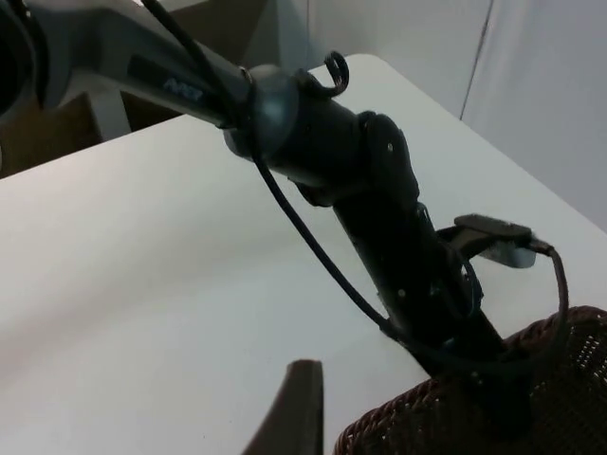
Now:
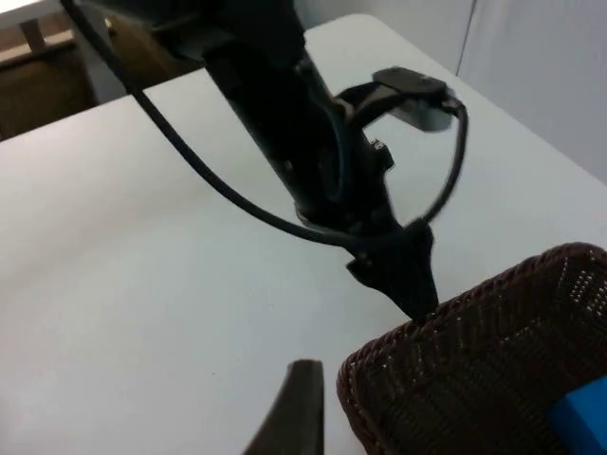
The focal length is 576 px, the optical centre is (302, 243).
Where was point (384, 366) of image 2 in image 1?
[383, 437]
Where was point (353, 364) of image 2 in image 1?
[350, 437]
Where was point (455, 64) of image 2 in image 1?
[459, 109]
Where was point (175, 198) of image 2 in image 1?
[172, 244]
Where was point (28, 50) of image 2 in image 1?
hidden
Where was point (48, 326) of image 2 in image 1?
[35, 381]
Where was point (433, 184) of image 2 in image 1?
hidden
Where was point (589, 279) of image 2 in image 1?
[596, 344]
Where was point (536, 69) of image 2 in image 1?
[542, 120]
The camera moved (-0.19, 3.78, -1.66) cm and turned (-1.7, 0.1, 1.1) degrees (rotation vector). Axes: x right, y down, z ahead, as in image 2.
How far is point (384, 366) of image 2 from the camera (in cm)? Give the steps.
Same point in image 1: (383, 437)
Lens distortion: small
With the camera's turn undone = (383, 437) rotated by (1.7, -0.1, -1.1) degrees = (385, 417)
Shift in y = 417 − 366 = 51 px
Pixels from centre = 417 − 243 = 174 px
Depth = (focal length × move down − pixels from centre × move ahead) / shift = (576 × 3.78 − 174 × (-1.66)) / 51 = (2177.28 − (-288.84)) / 51 = 2466.12 / 51 = 48.4 cm
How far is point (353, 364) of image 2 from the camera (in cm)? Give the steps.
Same point in image 1: (350, 437)
Lens distortion: small
With the camera's turn undone = (350, 437) rotated by (1.7, -0.1, -1.1) degrees = (352, 417)
Shift in y = 417 − 364 = 53 px
Pixels from centre = 417 − 243 = 174 px
Depth = (focal length × move down − pixels from centre × move ahead) / shift = (576 × 3.78 − 174 × (-1.66)) / 53 = (2177.28 − (-288.84)) / 53 = 2466.12 / 53 = 46.5 cm
